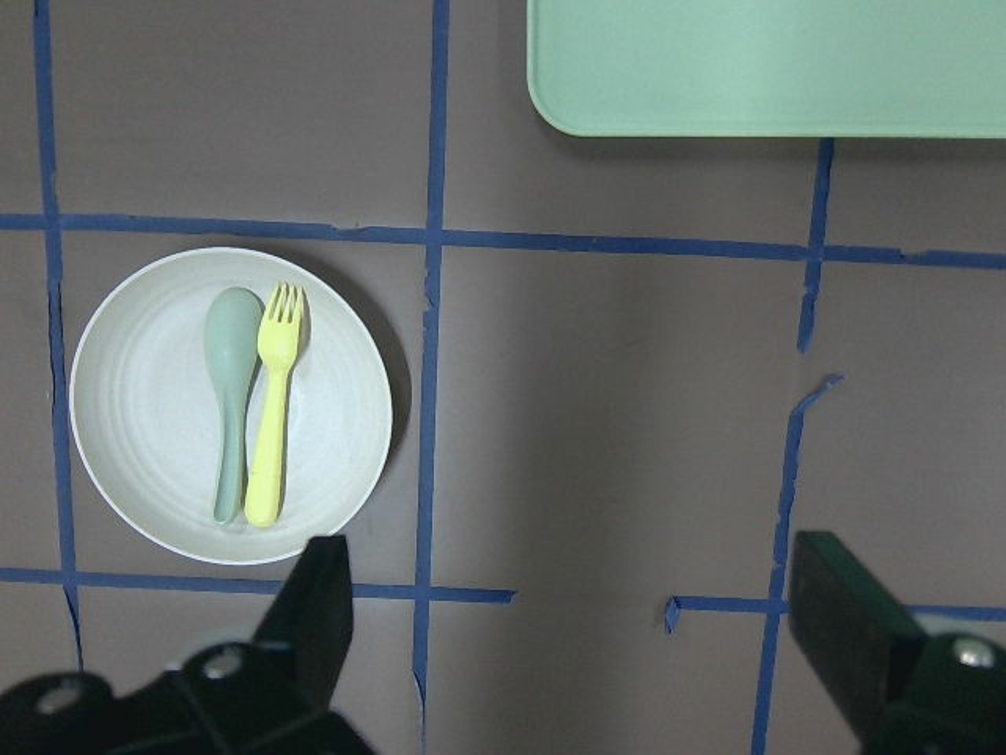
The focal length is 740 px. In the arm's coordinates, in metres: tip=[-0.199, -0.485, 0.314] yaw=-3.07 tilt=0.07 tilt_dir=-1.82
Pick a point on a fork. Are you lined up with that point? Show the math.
Fork: pixel (285, 310)
Going straight down, the gripper lands at: (533, 368)
Error right in the image ≈ -0.153 m
Error up in the image ≈ 0.040 m
Image right, in the arm's axes = (cos(yaw), sin(yaw)) = (cos(-3.07), sin(-3.07)) = (-0.997, -0.072)
Image up, in the arm's axes = (-sin(yaw), cos(yaw)) = (0.072, -0.997)
Move = error right × image right + error up × image up = -0.153 × (-0.997, -0.072) + 0.040 × (0.072, -0.997) = (0.155, -0.029) m
Target = tip + move = (-0.199, -0.485) + (0.155, -0.029) = (-0.044, -0.514) m
Distance to move = √(0.155² + (-0.029)²) = 0.158 m
Lined up (within 0.02 m)? 0.158 ≥ 0.02, so no
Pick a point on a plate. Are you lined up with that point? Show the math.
Plate: pixel (145, 416)
Going straight down, the gripper lands at: (533, 368)
Error right in the image ≈ -0.251 m
Error up in the image ≈ -0.027 m
Image right, in the arm's axes = (cos(yaw), sin(yaw)) = (cos(-3.07), sin(-3.07)) = (-0.997, -0.072)
Image up, in the arm's axes = (-sin(yaw), cos(yaw)) = (0.072, -0.997)
Move = error right × image right + error up × image up = -0.251 × (-0.997, -0.072) + (-0.027) × (0.072, -0.997) = (0.248, 0.045) m
Target = tip + move = (-0.199, -0.485) + (0.248, 0.045) = (0.049, -0.440) m
Distance to move = √(0.248² + 0.045²) = 0.252 m
Lined up (within 0.02 m)? 0.252 ≥ 0.02, so no
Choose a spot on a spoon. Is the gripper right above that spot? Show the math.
Spoon: pixel (228, 338)
Going straight down, the gripper lands at: (533, 368)
Error right in the image ≈ -0.188 m
Error up in the image ≈ 0.022 m
Image right, in the arm's axes = (cos(yaw), sin(yaw)) = (cos(-3.07), sin(-3.07)) = (-0.997, -0.072)
Image up, in the arm's axes = (-sin(yaw), cos(yaw)) = (0.072, -0.997)
Move = error right × image right + error up × image up = -0.188 × (-0.997, -0.072) + 0.022 × (0.072, -0.997) = (0.189, -0.008) m
Target = tip + move = (-0.199, -0.485) + (0.189, -0.008) = (-0.010, -0.493) m
Distance to move = √(0.189² + (-0.008)²) = 0.189 m
Lined up (within 0.02 m)? 0.189 ≥ 0.02, so no
